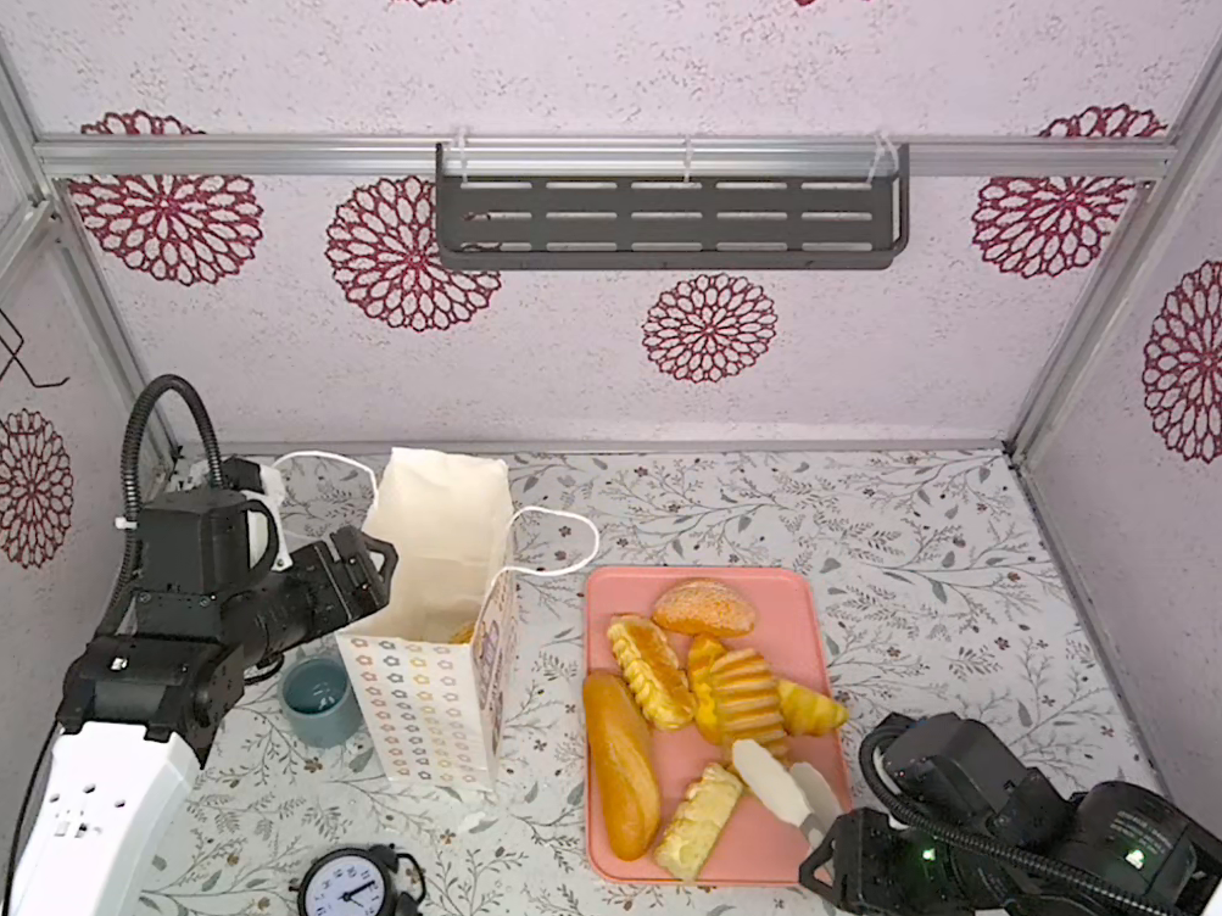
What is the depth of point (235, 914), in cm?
84.8
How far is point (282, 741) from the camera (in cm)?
96.6
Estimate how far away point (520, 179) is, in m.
0.945
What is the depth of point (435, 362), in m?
1.177
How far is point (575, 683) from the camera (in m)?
0.999
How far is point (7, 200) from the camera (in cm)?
93.8
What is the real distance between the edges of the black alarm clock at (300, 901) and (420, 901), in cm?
11.0
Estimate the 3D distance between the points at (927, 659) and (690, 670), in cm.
27.7
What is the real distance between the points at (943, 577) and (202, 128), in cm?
97.8
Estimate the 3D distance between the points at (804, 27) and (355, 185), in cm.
48.7
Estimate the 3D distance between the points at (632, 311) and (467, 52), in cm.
36.1
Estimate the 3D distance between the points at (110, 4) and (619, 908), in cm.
97.4
